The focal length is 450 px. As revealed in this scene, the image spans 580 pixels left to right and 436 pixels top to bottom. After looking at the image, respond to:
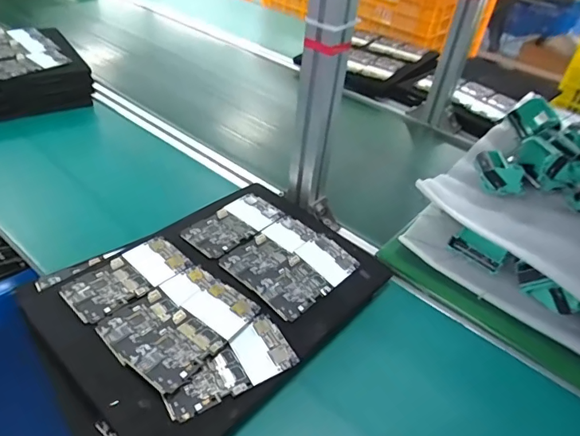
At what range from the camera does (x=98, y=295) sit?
488mm

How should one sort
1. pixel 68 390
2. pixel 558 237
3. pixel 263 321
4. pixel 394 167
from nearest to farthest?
pixel 68 390, pixel 263 321, pixel 558 237, pixel 394 167

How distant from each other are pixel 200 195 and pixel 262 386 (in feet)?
1.239

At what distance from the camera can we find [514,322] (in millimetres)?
550

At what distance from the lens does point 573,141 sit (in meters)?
0.656

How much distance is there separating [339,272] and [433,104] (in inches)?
21.81

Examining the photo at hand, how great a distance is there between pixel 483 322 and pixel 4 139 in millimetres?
818

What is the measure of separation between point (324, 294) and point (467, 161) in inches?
14.05

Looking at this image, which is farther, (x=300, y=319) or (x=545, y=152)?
(x=545, y=152)

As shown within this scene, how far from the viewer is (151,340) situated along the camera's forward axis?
0.446 meters

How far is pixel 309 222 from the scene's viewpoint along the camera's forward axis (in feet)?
2.026

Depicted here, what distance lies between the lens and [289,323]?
0.492 metres

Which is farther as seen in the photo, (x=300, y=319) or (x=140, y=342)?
(x=300, y=319)

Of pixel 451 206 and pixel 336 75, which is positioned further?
pixel 451 206

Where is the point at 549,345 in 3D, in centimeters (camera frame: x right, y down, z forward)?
(30.7, 15.1, 53.3)

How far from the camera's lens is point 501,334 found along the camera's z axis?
54.8 cm

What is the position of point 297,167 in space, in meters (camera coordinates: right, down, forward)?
(0.010, -0.070, 0.620)

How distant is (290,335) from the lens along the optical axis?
0.480 meters

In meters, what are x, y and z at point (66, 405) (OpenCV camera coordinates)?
(-0.206, 0.173, 0.416)

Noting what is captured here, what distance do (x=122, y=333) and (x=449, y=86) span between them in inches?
29.90

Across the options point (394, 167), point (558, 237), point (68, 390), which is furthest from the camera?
point (394, 167)

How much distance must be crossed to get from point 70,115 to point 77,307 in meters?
0.519

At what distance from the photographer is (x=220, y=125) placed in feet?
3.180
